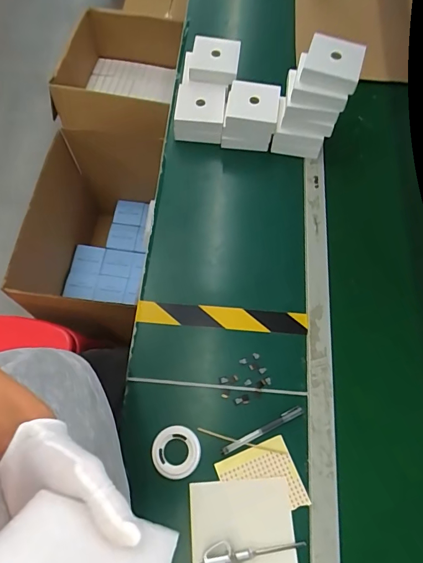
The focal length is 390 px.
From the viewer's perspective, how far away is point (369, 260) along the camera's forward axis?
1013mm

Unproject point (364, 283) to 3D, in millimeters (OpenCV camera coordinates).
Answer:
(401, 5, 1025)

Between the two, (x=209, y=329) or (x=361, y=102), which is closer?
(x=209, y=329)

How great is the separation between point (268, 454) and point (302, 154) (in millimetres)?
597

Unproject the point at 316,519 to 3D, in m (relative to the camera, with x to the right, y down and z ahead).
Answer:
(0.154, 0.349, 0.571)

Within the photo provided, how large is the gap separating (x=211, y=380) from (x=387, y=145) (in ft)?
2.333

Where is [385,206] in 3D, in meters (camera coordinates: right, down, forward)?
(0.434, -0.189, 0.975)

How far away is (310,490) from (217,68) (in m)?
0.828

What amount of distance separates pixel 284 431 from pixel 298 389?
71mm

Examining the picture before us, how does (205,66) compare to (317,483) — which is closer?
(317,483)

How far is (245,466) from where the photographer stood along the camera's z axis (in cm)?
60.0

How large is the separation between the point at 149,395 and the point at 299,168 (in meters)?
0.551

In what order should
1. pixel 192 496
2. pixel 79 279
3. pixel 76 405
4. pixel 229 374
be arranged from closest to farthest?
pixel 76 405 < pixel 192 496 < pixel 229 374 < pixel 79 279

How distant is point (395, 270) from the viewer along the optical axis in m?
0.993

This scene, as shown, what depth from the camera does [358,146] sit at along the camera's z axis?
93.6 cm

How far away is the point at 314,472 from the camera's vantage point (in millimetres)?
598

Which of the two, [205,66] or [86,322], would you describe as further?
[86,322]

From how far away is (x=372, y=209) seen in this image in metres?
0.986

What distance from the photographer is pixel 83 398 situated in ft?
1.510

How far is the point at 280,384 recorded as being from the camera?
0.648m

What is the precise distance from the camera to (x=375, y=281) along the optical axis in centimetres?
101.4

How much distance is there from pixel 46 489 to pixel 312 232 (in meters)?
0.635

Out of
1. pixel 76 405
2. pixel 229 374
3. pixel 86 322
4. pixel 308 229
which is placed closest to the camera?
pixel 76 405
